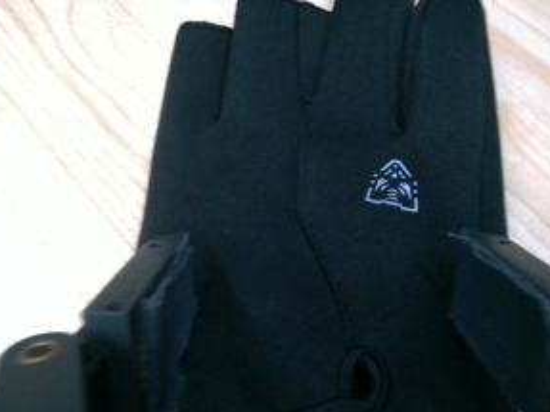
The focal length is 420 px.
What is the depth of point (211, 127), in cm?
11.1
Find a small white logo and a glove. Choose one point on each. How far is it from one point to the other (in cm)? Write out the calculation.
Small white logo: at (391, 186), depth ≈ 10.1 cm
Glove: at (324, 161), depth ≈ 10.4 cm
Gap across the image ≈ 1.7 cm
Depth gap = 10.4 - 10.1 = 0.3 cm
Straight-line distance = sqrt(gap across the image^2 + depth gap^2) = sqrt(1.7^2 + 0.3^2) = 1.7 cm
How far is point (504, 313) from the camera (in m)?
0.071
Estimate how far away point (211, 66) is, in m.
0.123
